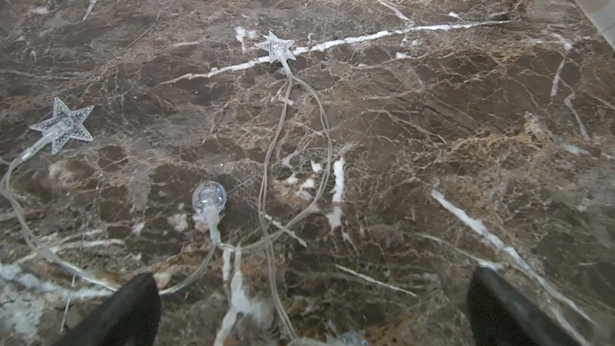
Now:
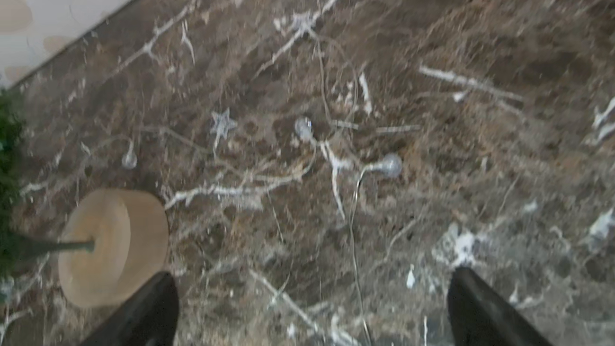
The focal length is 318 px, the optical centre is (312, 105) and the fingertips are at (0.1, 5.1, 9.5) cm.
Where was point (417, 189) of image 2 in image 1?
out of view
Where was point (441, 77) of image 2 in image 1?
[465, 223]
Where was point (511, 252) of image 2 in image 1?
out of view
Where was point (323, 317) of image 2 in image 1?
out of view
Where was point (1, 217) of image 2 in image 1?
out of view
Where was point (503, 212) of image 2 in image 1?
out of view
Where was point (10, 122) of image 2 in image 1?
out of view
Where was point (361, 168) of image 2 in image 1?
[285, 336]
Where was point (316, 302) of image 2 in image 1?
out of view
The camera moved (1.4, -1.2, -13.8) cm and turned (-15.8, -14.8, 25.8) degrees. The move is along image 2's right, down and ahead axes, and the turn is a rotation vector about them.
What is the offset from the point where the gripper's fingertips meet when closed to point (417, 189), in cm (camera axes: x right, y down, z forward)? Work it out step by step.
Same point in image 1: out of view, so can't triangulate
Depth ≈ 26.8 cm
Right of the camera ≈ 8.9 cm
Down from the camera ≈ 6.6 cm
Offset = (right, down, depth) - fingertips = (8.9, 6.6, 26.8) - (0.1, 5.1, 9.5) = (8.8, 1.5, 17.3) cm
Would closing now pinch that exact spot? no
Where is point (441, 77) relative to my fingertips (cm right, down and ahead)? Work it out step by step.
Same point in image 1: (465, 223)
Lens distortion: small
Corrected for the turn = (465, 223) rotated by (15.8, 14.8, -25.8) degrees = (597, 37)
Parallax in x = 597 - 441 = 156 px
Pixels from centre = 597 - 312 = 285 px
Depth = (focal length · move right - pixels from centre · move ahead) / parallax = (318 · 1.4 - 285 · (-13.8)) / 156 = (445.2 - (-3933)) / 156 = 4378.2 / 156 = 28.1 cm
Right of the camera ≈ 11.4 cm
Down from the camera ≈ -2.3 cm
Offset = (right, down, depth) - fingertips = (11.4, -2.3, 28.1) - (0.1, 5.1, 9.5) = (11.3, -7.4, 18.6) cm
Would closing now pinch that exact spot? no
